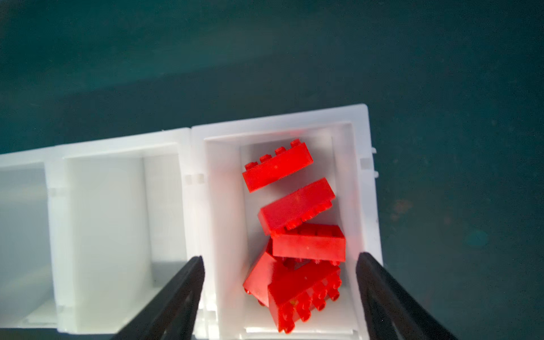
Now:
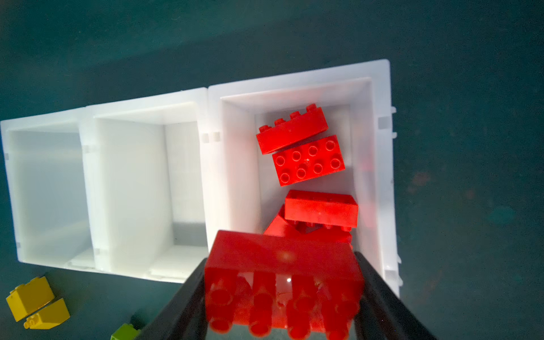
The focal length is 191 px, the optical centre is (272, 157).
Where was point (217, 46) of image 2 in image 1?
[200, 79]
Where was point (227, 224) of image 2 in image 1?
[212, 267]
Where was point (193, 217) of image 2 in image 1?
[174, 255]
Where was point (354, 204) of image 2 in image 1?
[341, 237]
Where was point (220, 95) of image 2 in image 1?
[203, 136]
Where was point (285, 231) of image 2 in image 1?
[273, 268]
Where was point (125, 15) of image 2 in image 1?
[103, 46]
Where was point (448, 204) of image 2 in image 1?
[429, 229]
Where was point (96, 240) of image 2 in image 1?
[59, 296]
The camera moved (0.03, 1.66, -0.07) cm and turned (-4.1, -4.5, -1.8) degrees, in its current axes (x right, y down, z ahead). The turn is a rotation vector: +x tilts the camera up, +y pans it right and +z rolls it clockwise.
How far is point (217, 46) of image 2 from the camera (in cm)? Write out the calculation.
In image 1: (200, 79)
Lens distortion: small, but non-square pixels can throw off triangulation
Estimated depth ≈ 21.8 cm
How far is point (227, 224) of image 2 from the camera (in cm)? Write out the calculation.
In image 1: (212, 267)
Lens distortion: small, but non-square pixels can throw off triangulation
Estimated depth ≈ 14.3 cm
